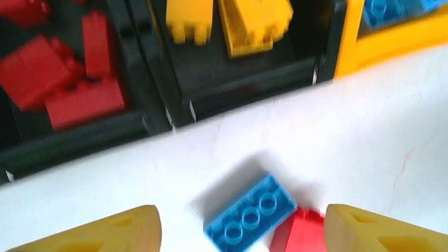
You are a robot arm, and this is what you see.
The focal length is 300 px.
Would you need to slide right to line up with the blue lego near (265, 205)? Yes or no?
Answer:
Yes.
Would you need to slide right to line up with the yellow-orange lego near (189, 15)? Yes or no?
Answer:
No.
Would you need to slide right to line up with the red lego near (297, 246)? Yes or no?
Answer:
Yes.
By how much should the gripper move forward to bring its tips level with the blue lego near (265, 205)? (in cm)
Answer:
Approx. 9.5 cm.
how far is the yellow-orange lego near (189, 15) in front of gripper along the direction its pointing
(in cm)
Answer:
Approx. 14.1 cm.
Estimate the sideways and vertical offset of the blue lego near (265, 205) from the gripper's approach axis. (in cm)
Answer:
Right by 1.9 cm, down by 8.4 cm.
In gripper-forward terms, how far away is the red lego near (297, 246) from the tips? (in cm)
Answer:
Approx. 7.5 cm.
